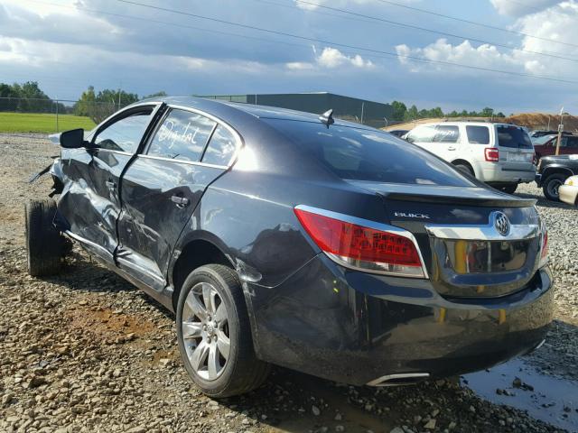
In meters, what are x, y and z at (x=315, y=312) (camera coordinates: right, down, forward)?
(0.12, 0.42, 2.31)

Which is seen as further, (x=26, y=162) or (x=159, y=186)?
(x=26, y=162)

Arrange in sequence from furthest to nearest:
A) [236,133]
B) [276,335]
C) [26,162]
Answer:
[26,162] > [236,133] > [276,335]

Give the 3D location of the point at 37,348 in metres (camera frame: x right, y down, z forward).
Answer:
(-1.60, 0.84, 3.34)

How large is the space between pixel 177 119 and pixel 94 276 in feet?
6.49

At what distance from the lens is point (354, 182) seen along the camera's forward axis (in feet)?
8.39

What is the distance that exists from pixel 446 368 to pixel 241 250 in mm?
1103

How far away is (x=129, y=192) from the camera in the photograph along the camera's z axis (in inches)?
142

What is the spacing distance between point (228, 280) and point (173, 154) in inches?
45.0

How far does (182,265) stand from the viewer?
3.14 metres

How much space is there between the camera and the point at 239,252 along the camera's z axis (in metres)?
2.61

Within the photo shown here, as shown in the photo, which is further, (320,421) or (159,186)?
(159,186)

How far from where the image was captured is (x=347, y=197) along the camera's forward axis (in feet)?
7.78

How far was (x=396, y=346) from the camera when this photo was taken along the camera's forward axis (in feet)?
7.36

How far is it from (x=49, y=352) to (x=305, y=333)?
1.88 meters

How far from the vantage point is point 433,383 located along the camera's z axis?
3.27 metres

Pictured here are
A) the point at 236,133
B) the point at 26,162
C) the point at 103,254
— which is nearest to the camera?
the point at 236,133

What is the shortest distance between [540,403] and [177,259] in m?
2.35

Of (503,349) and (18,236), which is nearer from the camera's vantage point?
(503,349)

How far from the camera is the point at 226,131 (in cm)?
315

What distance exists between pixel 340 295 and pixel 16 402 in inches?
72.8

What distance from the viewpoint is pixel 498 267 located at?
2498 millimetres

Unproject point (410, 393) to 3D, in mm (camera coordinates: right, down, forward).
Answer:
(720, 1052, 3111)
